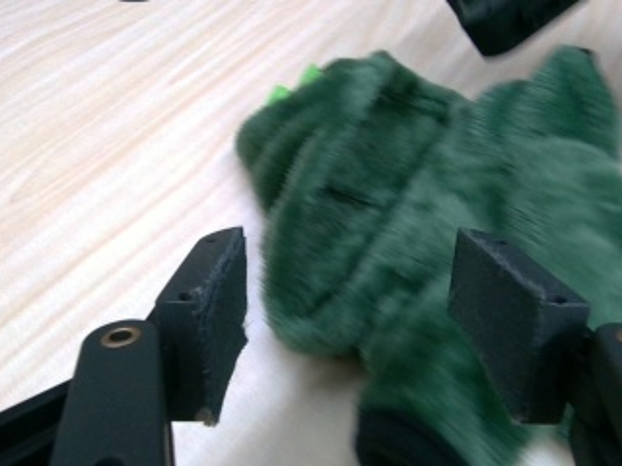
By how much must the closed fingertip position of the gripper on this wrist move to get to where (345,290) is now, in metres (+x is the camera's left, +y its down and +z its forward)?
(-0.001, 0.012, 0.028)

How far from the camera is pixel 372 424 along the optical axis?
9.7cm

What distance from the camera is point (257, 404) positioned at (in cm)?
14.7

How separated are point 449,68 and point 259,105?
11.1 cm

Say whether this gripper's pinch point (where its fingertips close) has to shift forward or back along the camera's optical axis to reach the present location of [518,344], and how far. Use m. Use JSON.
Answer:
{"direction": "back", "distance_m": 0.039}

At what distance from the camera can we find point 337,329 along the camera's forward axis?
13.9 centimetres

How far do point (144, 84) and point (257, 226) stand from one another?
4.53 inches

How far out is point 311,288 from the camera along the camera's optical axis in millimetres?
144

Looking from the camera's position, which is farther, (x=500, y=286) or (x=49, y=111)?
(x=49, y=111)

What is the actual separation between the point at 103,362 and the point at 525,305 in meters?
0.07

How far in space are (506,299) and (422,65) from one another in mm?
198

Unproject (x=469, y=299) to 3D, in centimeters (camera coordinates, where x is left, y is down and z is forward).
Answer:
(-3.5, 1.5, 9.2)

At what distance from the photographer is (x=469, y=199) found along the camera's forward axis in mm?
146

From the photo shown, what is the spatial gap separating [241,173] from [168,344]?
13.8cm

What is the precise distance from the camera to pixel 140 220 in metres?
0.19

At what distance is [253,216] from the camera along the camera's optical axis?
0.19 m

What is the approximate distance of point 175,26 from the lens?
0.856 feet

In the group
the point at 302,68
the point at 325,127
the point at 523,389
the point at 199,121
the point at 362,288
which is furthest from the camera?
the point at 302,68

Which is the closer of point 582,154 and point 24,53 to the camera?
point 582,154

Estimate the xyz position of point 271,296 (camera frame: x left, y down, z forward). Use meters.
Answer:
(0.013, 0.021, 0.143)

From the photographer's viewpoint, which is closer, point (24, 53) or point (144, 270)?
point (144, 270)

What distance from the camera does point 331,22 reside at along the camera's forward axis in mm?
263

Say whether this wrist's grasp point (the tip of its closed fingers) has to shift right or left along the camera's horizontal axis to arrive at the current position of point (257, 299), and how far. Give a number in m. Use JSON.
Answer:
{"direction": "left", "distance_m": 0.031}

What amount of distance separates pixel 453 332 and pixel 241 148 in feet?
0.41

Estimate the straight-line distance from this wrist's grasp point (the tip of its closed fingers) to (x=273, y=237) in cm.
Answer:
3.8

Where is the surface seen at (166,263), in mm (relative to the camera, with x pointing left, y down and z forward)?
(60, 13, 176)

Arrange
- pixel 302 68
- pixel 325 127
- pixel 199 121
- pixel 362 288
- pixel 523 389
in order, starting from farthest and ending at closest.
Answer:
pixel 302 68, pixel 199 121, pixel 325 127, pixel 362 288, pixel 523 389
